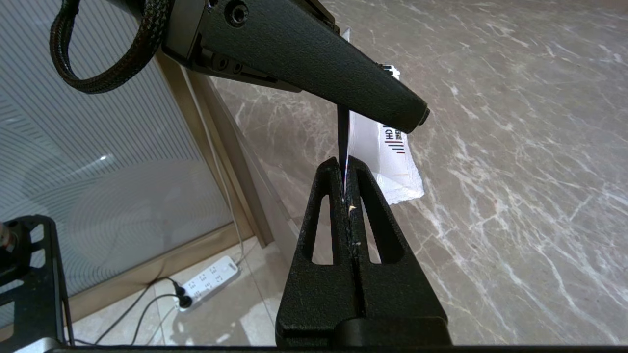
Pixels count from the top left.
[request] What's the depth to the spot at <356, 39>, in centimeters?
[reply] 40.1cm from the camera.
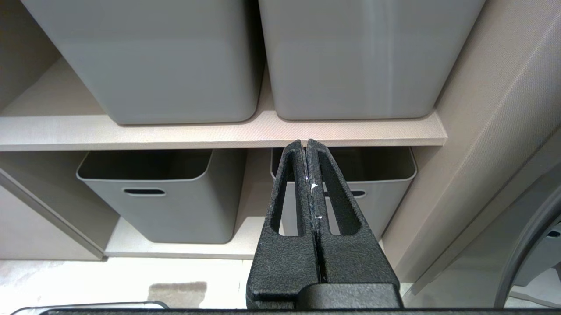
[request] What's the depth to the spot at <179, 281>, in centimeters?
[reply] 69.8cm from the camera.
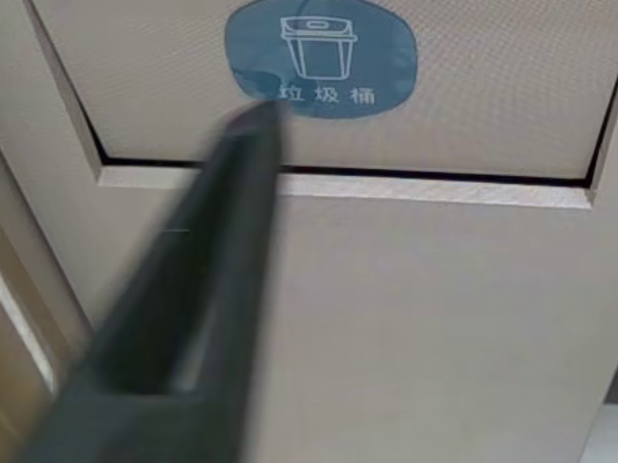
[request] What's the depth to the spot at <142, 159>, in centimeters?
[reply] 55.0cm from the camera.
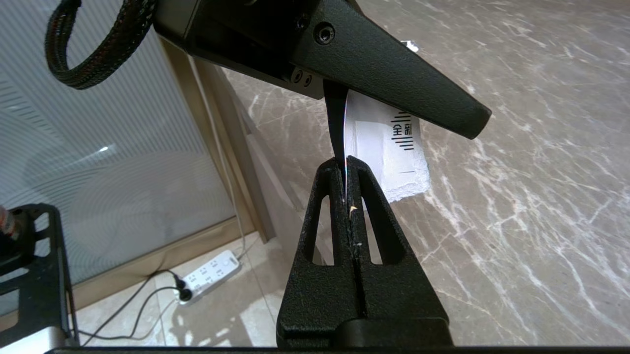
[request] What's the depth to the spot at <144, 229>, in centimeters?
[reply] 97.5cm from the camera.
